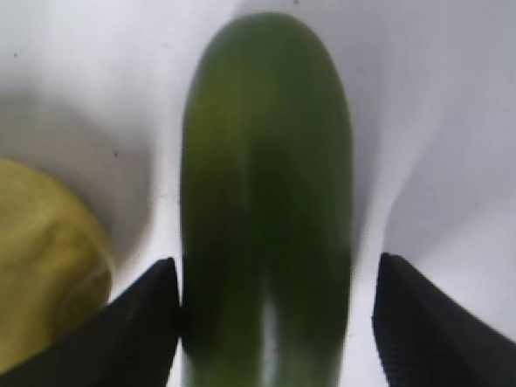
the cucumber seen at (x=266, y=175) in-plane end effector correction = Left: 2 mm and up: 39 mm
